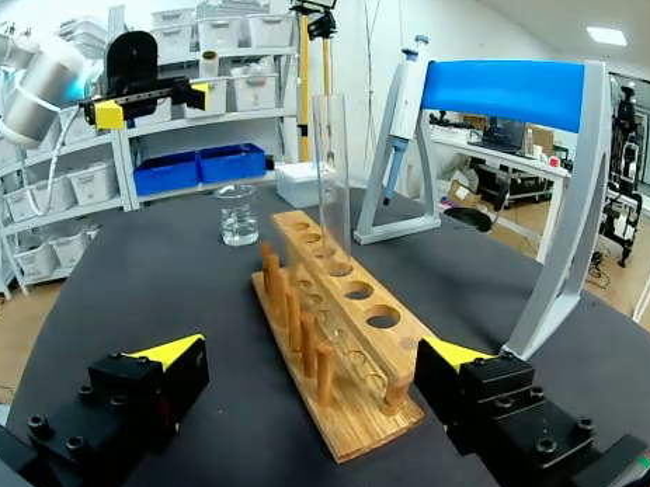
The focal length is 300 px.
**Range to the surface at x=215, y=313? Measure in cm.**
about 30.1 cm

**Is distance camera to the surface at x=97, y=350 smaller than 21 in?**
yes

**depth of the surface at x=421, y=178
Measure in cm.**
about 294.1 cm

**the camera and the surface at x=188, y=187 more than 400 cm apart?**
no

